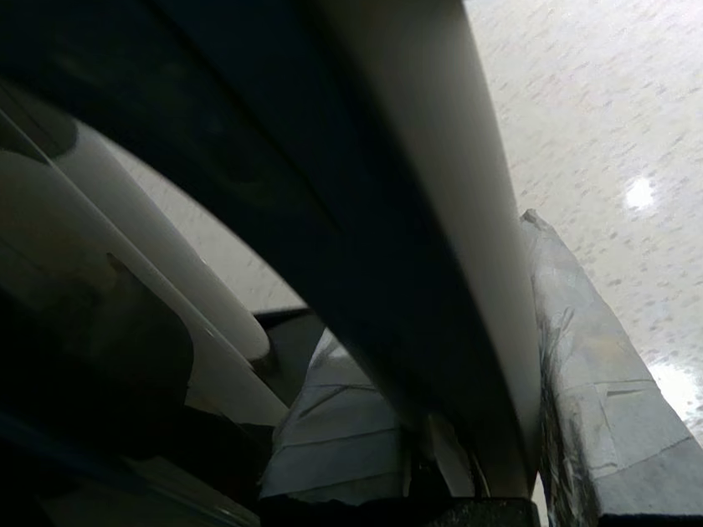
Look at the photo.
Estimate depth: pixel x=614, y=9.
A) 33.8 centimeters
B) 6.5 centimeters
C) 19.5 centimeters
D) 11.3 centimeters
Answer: A
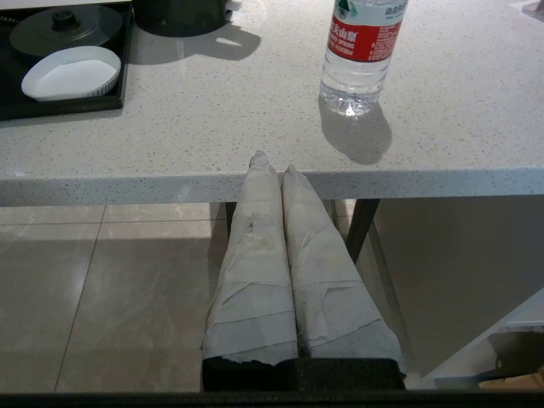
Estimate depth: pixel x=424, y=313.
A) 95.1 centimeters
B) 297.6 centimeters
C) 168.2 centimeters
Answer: A
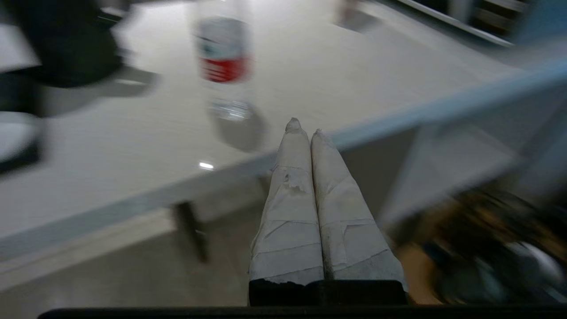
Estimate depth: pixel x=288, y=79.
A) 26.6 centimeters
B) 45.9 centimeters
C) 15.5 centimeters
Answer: B
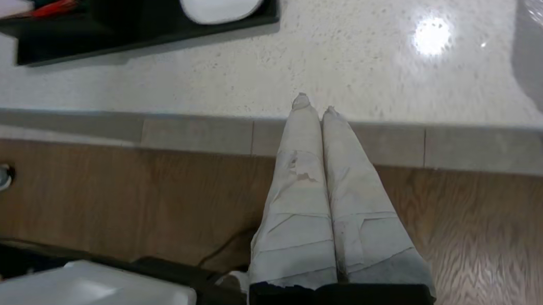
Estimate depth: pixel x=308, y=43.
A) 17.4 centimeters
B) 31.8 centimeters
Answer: B
